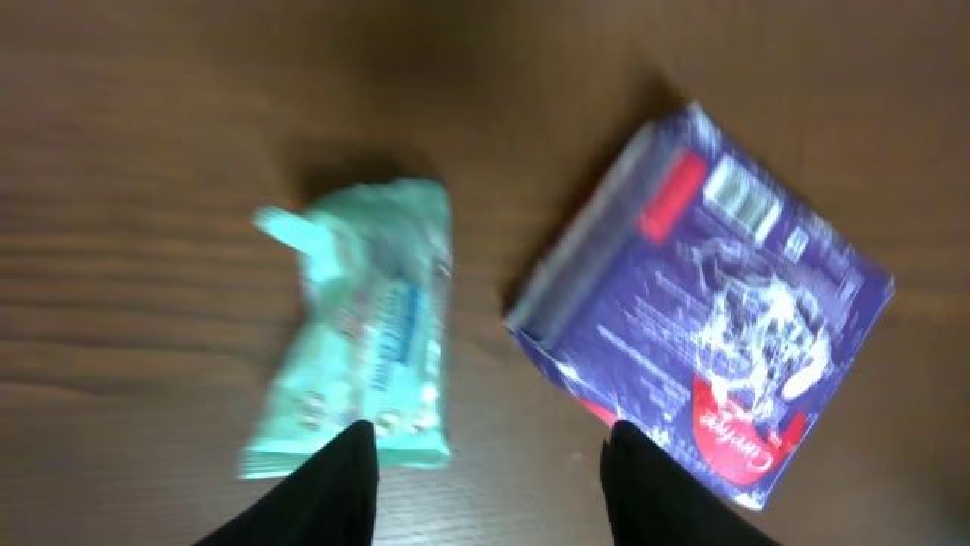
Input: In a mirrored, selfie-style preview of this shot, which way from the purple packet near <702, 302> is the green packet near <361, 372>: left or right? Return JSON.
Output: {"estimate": "right"}
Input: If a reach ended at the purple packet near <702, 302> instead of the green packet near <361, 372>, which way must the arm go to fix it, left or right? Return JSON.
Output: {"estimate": "left"}
